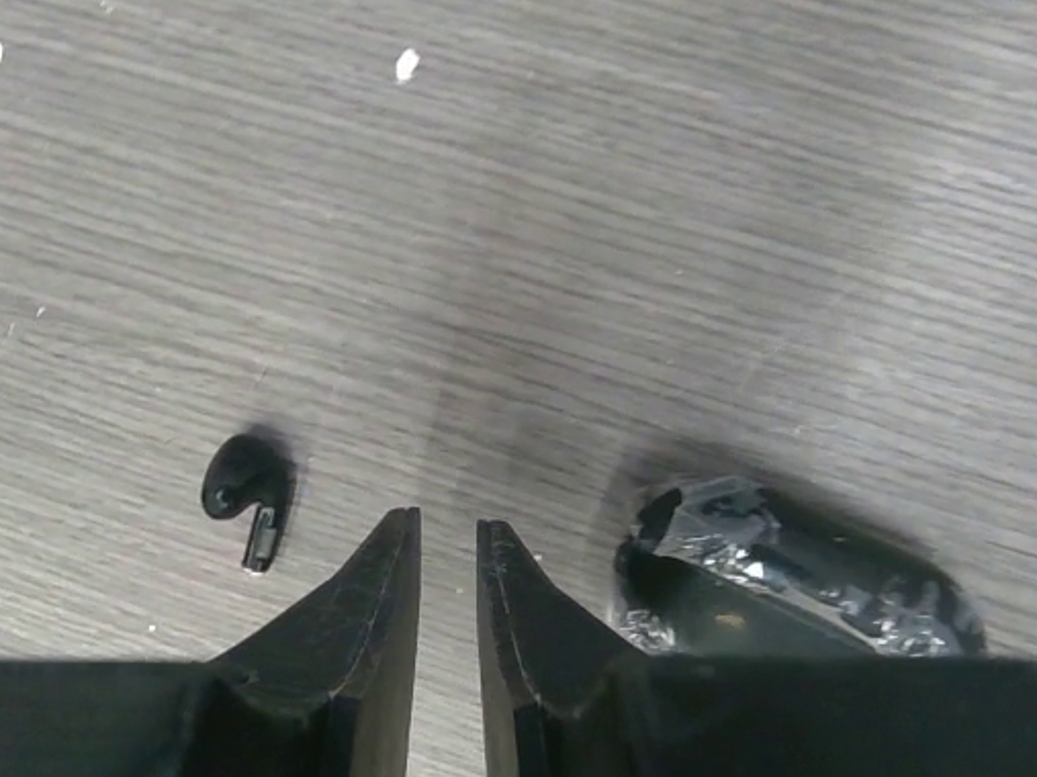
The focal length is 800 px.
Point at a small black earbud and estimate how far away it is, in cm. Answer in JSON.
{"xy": [248, 471], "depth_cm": 16.2}
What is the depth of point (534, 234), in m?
0.14
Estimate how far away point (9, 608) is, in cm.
19.2
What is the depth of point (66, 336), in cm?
16.7
